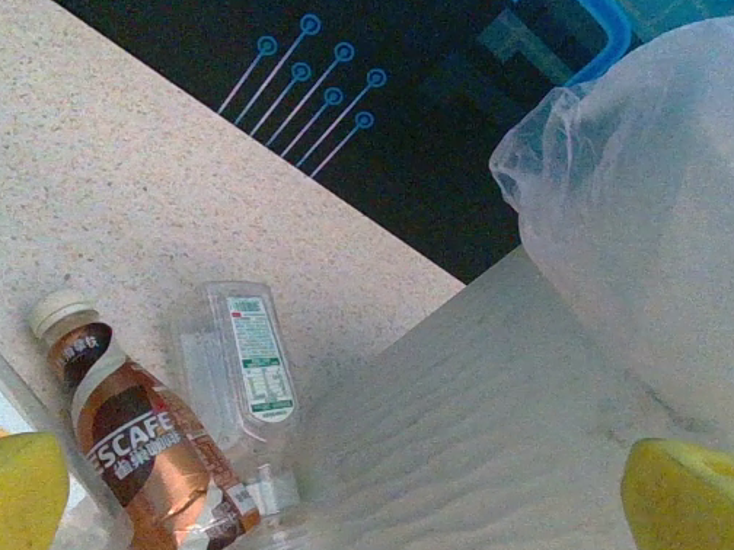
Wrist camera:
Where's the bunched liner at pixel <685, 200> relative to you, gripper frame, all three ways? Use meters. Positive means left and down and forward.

-0.109, -0.007, +0.102

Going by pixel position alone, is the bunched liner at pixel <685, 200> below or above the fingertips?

above

